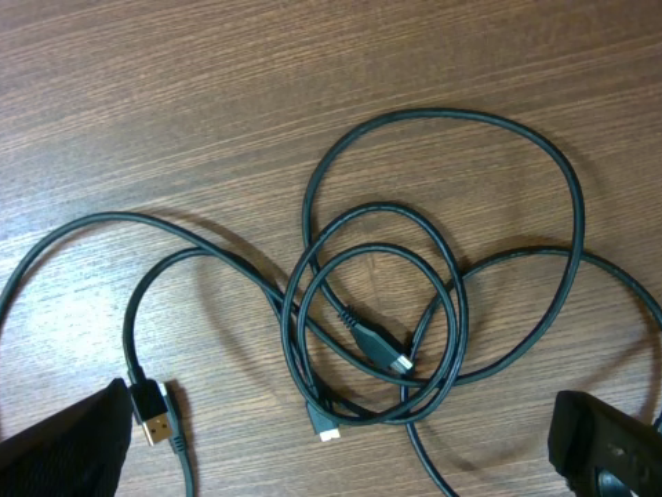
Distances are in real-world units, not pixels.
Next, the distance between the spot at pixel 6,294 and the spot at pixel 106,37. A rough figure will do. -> 179 mm
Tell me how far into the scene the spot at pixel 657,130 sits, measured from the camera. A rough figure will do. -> 257 mm
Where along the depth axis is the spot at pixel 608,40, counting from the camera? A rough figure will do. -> 260 mm
